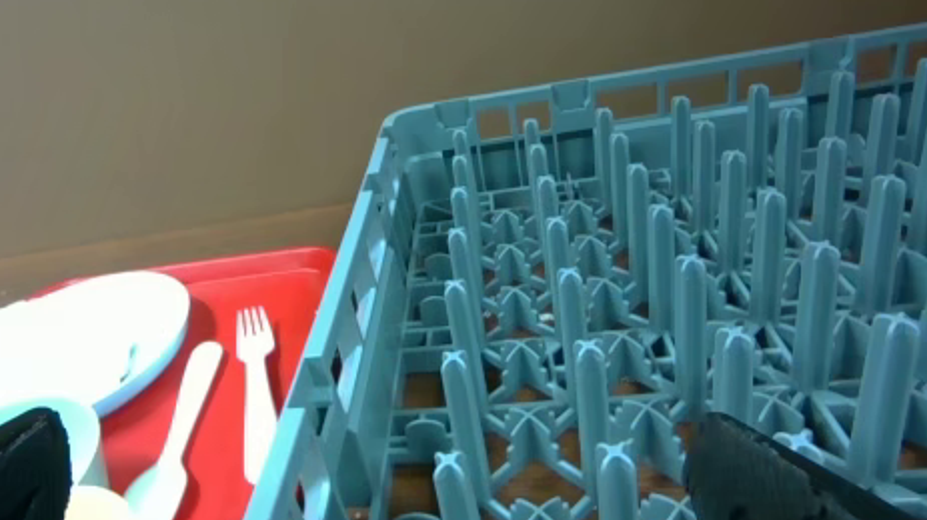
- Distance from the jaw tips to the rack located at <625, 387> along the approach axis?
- 19.2 centimeters.
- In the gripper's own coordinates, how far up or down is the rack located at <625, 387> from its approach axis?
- Down: 15.2 centimeters.
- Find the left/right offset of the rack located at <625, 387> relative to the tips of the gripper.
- Right: 12.5 centimeters.
